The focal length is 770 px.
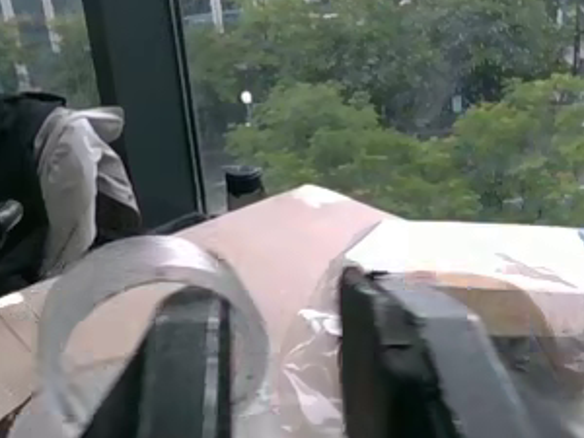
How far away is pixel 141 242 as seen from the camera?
0.349 feet

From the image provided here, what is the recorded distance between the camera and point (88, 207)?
1.03m

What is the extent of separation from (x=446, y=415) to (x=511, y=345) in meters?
0.39

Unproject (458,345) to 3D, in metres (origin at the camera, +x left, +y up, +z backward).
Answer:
(-0.016, -0.013, -0.078)

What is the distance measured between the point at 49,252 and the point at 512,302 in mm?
715

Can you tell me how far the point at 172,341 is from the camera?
80 millimetres

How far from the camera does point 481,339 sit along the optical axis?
0.264ft

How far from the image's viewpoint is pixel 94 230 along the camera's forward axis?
1.04 m

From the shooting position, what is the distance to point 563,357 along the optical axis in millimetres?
432

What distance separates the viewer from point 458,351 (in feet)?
0.25

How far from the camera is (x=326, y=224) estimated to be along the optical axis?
764 mm

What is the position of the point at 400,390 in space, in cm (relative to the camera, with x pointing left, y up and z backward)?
(-1.0, -1.6, -7.4)

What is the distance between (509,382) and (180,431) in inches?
1.23

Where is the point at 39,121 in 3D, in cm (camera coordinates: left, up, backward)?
(35.8, 13.7, -107.8)

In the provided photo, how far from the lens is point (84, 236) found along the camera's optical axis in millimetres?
1015
